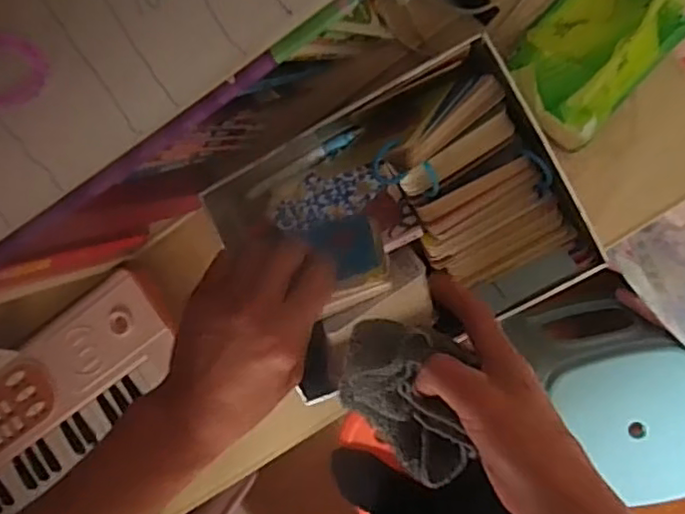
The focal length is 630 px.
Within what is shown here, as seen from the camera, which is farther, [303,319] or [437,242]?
[437,242]

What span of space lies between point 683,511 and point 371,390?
4.464ft

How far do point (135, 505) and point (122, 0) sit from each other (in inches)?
9.95

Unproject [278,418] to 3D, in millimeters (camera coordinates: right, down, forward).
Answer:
(-62, 152, 599)

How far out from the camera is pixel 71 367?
555mm

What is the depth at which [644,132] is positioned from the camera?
52.8 cm

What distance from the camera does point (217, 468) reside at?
1.954 feet

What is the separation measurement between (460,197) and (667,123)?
0.19 m

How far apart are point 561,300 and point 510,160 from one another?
3.051 ft

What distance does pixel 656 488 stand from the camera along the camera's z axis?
1152mm

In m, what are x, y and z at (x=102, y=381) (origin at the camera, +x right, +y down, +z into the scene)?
(-0.218, 0.112, 0.558)

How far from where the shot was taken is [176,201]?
519 mm

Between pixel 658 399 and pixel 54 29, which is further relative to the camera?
pixel 658 399

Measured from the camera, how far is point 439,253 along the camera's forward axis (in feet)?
1.58

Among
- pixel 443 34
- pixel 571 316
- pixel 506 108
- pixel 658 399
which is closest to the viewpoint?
pixel 506 108

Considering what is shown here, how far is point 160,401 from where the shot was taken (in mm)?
353

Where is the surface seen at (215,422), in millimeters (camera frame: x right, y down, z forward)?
(-71, 92, 349)

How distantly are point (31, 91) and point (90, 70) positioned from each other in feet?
0.08

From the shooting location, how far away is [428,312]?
485mm

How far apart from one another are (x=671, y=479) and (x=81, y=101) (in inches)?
47.29

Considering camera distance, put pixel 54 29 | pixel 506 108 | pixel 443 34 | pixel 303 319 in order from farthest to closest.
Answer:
pixel 443 34 > pixel 506 108 > pixel 303 319 > pixel 54 29

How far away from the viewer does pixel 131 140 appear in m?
0.25

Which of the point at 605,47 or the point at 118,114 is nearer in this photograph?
the point at 118,114
